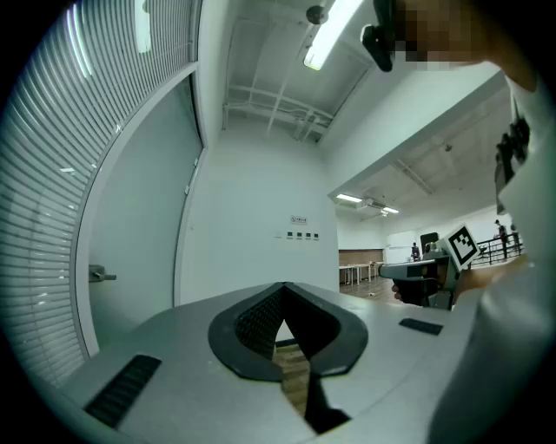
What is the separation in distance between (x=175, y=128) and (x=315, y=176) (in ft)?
5.956

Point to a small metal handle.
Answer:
(101, 276)

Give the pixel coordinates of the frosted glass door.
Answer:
(139,218)

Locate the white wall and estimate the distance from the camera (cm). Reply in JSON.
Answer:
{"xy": [261, 173], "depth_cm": 165.4}

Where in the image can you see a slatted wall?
[44,199]

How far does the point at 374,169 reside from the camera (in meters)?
1.176

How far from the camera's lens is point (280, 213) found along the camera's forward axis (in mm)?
1614

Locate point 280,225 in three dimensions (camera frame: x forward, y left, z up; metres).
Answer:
(1.580, -0.017, -0.058)

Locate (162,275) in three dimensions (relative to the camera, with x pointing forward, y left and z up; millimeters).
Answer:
(750, 865, -407)

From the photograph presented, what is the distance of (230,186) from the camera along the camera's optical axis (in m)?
1.490

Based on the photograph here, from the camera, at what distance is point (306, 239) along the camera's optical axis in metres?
1.652

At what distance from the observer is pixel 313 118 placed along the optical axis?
1.687 m

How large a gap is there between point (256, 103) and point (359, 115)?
136.2cm

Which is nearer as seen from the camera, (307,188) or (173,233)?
(173,233)

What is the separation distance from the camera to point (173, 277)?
896mm

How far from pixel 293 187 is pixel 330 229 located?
798mm

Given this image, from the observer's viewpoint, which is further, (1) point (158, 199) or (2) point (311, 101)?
(2) point (311, 101)

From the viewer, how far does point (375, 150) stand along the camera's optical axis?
1051 millimetres

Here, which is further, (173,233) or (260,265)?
(260,265)

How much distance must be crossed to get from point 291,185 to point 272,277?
1.207m

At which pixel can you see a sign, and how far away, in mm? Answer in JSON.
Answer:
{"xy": [300, 219], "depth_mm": 1684}

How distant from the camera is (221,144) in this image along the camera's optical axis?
5.130 feet
